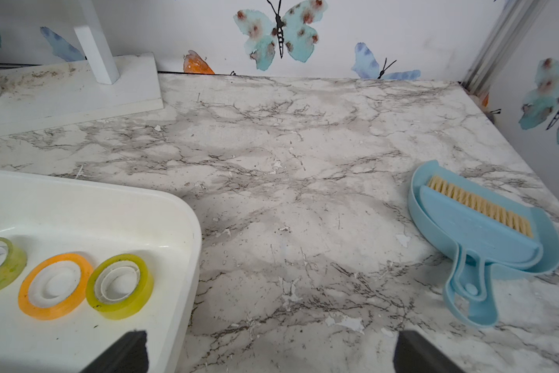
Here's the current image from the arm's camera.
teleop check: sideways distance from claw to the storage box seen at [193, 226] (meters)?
left: 0.055 metres
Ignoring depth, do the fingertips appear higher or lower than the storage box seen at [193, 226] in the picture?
lower
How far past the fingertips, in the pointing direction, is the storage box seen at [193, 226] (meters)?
0.107 metres
